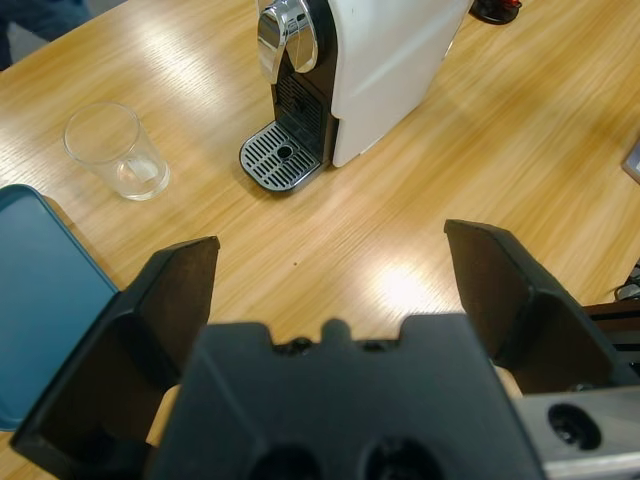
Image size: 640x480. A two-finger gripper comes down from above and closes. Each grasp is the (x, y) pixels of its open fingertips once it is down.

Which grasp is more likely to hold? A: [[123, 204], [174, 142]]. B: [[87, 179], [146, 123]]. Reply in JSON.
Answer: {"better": "B", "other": "slips"}

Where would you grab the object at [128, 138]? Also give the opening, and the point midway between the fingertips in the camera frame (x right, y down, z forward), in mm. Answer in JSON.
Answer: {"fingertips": [[78, 174], [152, 125]], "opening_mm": 90, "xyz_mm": [-221, -116, 311]}

